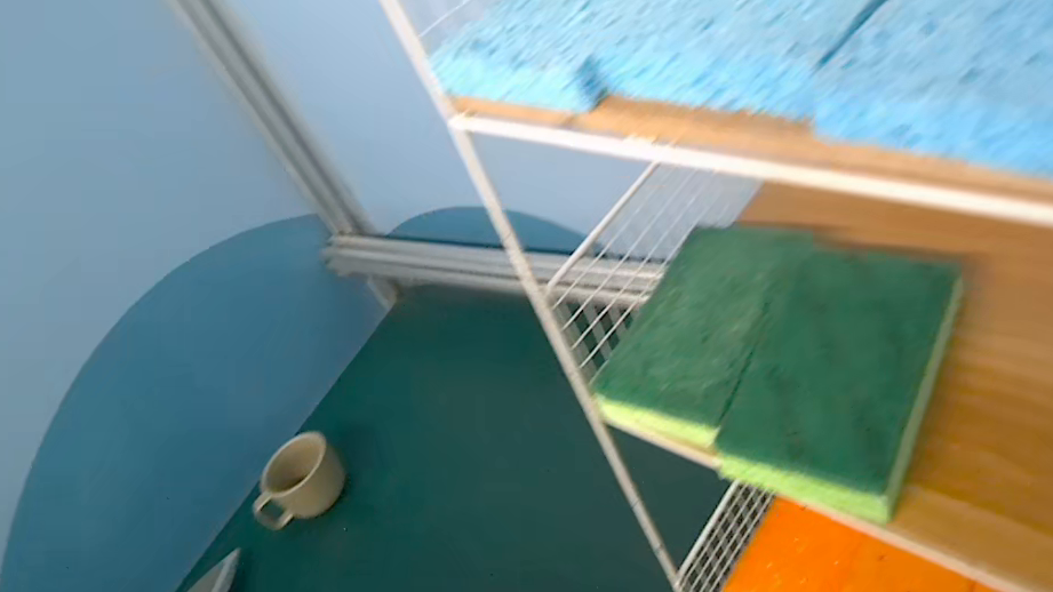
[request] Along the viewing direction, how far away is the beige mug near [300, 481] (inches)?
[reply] 30.6 in.
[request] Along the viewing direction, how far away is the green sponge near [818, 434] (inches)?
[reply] 12.3 in.
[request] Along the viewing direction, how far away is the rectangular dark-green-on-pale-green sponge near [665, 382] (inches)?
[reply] 14.4 in.
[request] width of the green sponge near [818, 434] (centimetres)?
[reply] 7.6 cm.
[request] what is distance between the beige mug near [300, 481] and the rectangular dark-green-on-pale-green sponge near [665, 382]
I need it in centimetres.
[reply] 54.9 cm.
